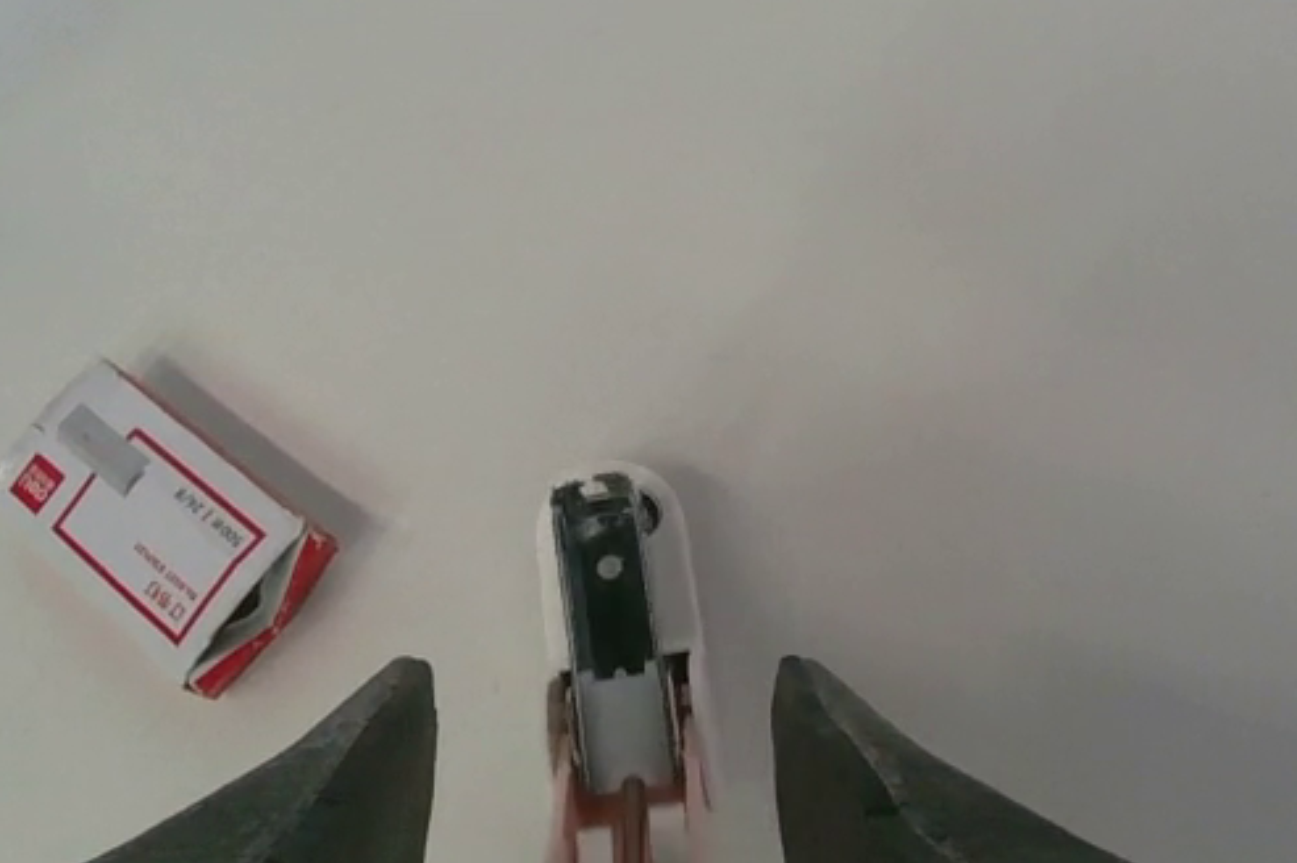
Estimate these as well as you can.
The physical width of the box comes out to 3.6 cm.
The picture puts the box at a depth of 21.8 cm.
